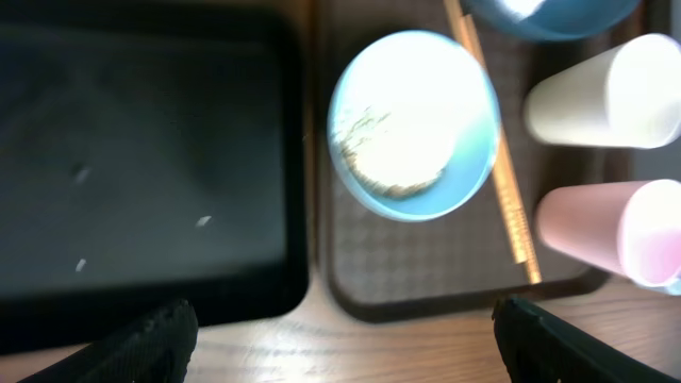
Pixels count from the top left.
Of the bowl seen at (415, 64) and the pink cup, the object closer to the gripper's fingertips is the bowl.
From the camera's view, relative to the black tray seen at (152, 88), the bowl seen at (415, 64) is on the right.
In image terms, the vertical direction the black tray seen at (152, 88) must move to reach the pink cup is down.
